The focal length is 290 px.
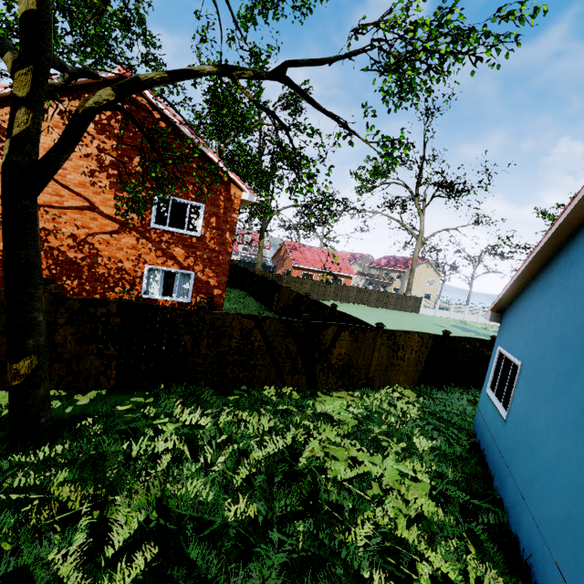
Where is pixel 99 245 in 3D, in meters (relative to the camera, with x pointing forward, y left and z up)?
(11.66, 7.70, 1.88)

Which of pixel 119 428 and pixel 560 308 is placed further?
pixel 119 428

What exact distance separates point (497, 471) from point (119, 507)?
25.0 feet

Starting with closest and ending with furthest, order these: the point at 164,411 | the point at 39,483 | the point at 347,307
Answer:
the point at 39,483 → the point at 164,411 → the point at 347,307

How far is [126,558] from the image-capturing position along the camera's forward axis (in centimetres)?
403

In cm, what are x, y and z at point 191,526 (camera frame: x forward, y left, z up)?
(462, 160, -372)

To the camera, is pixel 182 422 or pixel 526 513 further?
pixel 182 422

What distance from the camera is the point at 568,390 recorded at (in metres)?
4.70

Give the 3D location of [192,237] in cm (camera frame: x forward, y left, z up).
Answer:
(1288, 437, 240)

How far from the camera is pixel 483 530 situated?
17.7 ft

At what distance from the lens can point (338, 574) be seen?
398 centimetres

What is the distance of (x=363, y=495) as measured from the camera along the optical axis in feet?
18.1

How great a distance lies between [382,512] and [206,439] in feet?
12.3

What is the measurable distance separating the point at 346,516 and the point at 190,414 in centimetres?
422

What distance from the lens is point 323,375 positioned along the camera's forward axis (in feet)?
33.1

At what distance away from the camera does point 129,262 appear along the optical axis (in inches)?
478

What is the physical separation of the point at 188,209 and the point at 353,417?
1043 cm

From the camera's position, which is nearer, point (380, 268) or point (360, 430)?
point (360, 430)

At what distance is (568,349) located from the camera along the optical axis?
4.94 m

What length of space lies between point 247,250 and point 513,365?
7070 centimetres

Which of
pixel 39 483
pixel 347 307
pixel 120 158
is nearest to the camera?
pixel 39 483

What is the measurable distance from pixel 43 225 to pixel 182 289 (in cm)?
548

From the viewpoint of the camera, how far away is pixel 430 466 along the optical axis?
6.86 m
